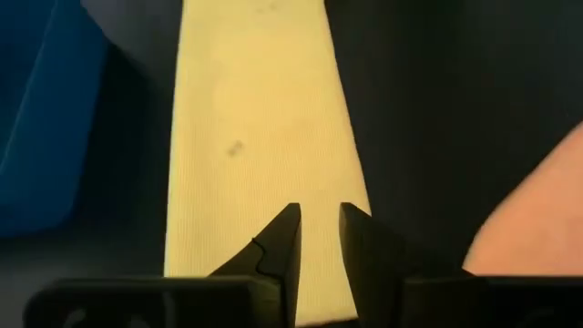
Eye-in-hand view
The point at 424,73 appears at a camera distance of 23.2 cm.
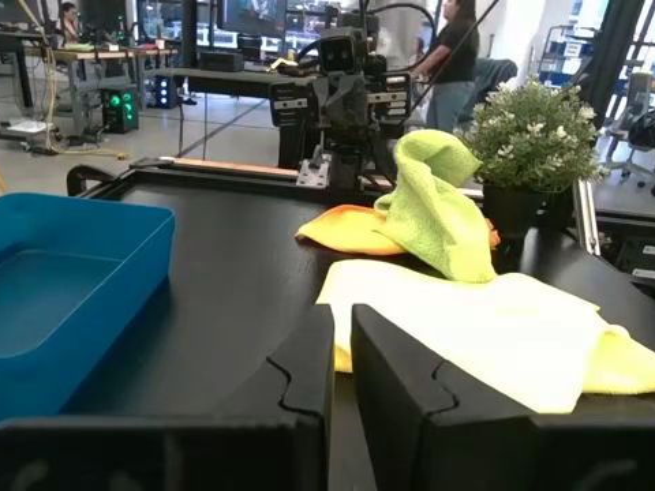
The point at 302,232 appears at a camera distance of 58.1 cm.
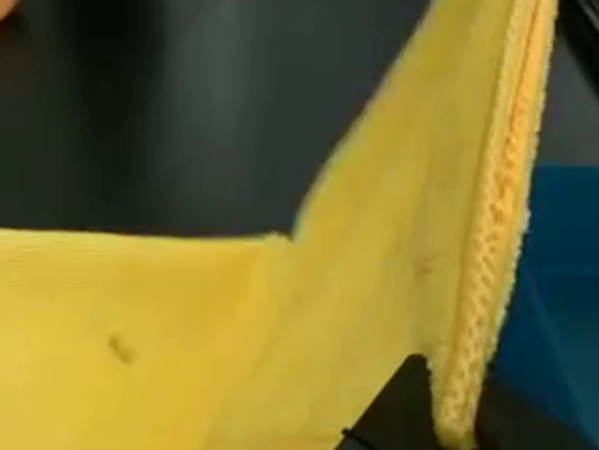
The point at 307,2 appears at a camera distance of 45.9 cm.
